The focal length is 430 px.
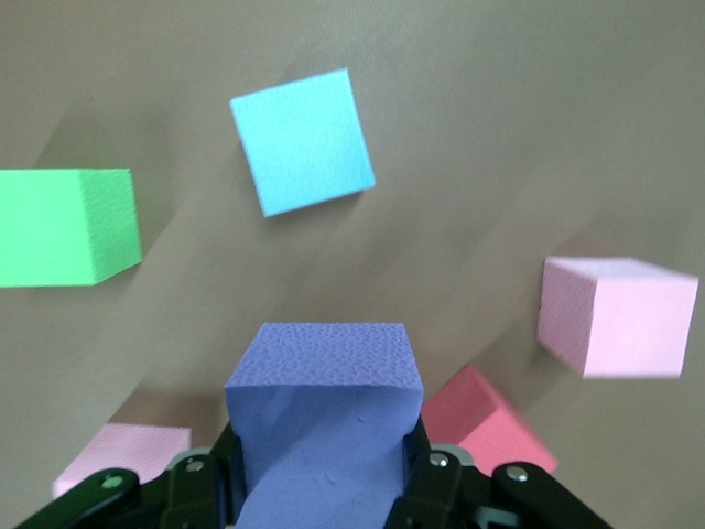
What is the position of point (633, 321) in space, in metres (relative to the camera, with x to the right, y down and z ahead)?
(0.164, 0.032, 0.249)

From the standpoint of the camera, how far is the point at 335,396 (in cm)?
12.8

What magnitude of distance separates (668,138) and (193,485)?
338 millimetres

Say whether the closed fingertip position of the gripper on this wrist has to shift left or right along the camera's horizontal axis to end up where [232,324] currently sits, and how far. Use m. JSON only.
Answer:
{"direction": "left", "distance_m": 0.073}

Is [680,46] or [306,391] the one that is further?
[680,46]

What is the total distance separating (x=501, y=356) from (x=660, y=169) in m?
0.168

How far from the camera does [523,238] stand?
0.294m

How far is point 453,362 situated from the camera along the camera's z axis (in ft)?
1.022

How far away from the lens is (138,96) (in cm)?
25.9

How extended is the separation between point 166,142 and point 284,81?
83mm

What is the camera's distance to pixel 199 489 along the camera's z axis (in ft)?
0.332

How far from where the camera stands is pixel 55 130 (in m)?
0.260

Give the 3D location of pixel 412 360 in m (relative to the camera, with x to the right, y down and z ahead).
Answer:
(0.020, 0.033, 0.147)

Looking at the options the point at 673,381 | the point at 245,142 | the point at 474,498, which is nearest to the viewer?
the point at 474,498

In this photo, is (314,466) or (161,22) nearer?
(314,466)

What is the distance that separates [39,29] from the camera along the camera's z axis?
0.248 metres

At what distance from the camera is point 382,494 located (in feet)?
0.438

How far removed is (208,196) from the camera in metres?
0.275

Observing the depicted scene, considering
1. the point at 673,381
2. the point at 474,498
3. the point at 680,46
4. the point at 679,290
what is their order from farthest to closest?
the point at 673,381 → the point at 680,46 → the point at 679,290 → the point at 474,498

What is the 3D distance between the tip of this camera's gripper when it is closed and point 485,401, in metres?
0.144

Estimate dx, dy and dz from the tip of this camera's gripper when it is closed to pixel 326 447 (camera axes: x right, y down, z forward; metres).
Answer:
(0.002, -0.004, -0.033)

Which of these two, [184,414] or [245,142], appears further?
[184,414]

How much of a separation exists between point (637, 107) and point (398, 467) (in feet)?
0.923

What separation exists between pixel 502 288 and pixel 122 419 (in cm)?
28.8

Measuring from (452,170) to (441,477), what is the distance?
0.699 ft

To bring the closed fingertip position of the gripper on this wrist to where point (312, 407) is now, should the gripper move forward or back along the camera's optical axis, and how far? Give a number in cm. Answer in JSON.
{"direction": "back", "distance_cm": 3.5}

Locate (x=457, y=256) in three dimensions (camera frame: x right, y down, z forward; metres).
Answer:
(0.071, -0.007, 0.294)
